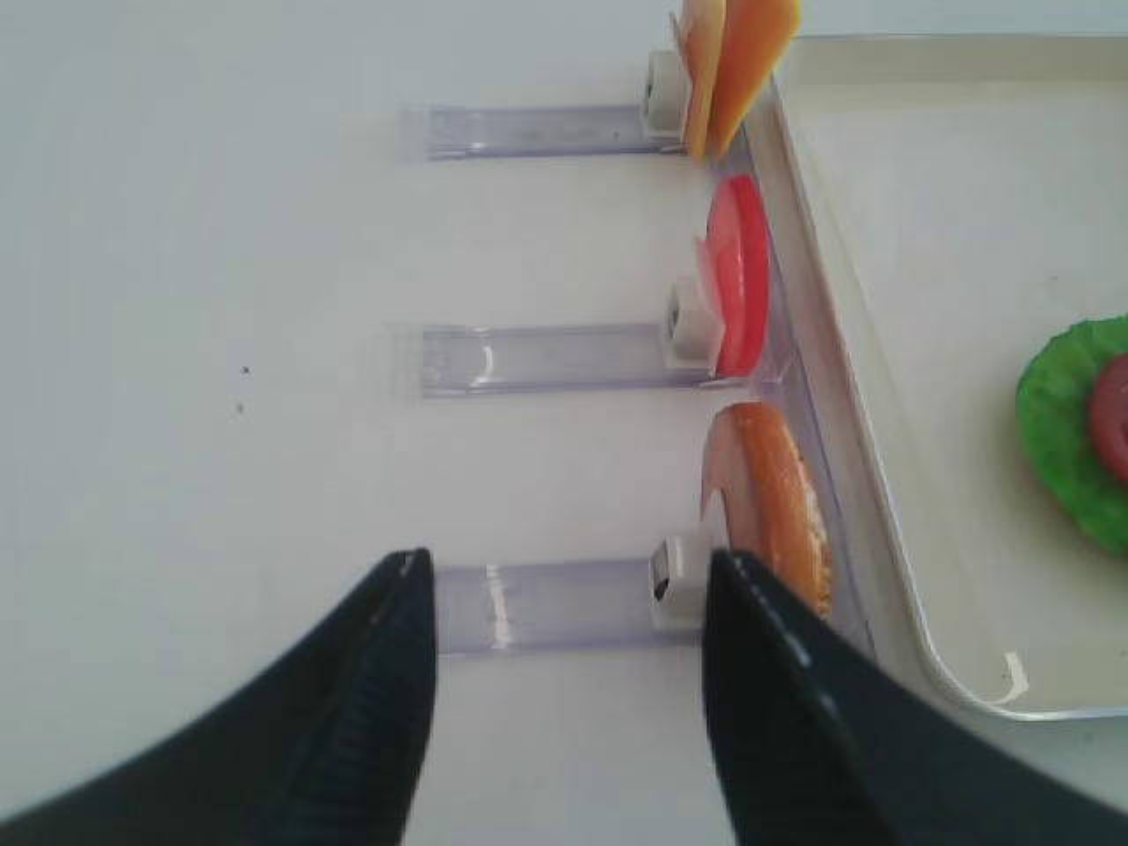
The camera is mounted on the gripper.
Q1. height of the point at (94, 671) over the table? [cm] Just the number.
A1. 0.0

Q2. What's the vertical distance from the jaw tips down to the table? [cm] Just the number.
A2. 20.2

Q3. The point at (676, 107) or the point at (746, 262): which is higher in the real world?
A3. point at (746, 262)

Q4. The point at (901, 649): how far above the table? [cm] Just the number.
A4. 0.0

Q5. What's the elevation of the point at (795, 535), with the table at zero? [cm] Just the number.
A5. 9.6

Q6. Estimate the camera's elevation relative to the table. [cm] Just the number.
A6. 31.9

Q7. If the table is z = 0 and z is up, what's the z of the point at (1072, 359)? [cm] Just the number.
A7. 2.1

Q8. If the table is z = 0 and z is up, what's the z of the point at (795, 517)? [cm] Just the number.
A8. 9.7

